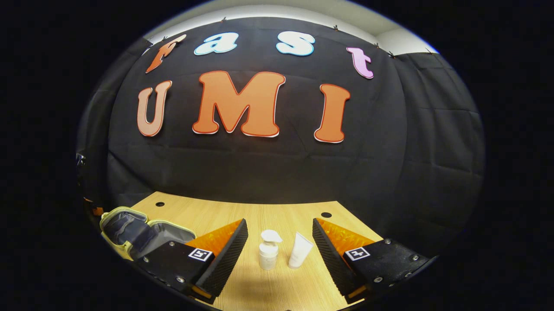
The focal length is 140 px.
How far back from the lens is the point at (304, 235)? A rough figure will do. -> 45 centimeters
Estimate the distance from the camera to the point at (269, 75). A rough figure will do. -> 48 centimeters
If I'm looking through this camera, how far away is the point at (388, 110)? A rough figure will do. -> 58 centimeters
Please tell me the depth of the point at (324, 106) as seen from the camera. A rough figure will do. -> 54 centimeters
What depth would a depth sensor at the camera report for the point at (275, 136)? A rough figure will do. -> 55 centimeters
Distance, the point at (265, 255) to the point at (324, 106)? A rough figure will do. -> 64 centimeters
